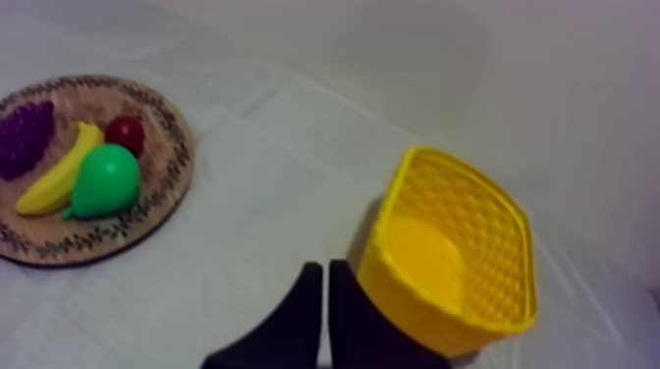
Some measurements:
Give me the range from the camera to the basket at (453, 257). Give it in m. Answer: About 0.48 m.
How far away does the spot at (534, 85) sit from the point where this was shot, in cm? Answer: About 55 cm.
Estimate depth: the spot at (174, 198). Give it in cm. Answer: About 37 cm.
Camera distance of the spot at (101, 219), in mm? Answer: About 323 mm.
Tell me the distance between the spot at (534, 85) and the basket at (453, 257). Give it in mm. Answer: About 320 mm.
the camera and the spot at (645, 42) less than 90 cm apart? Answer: Yes.
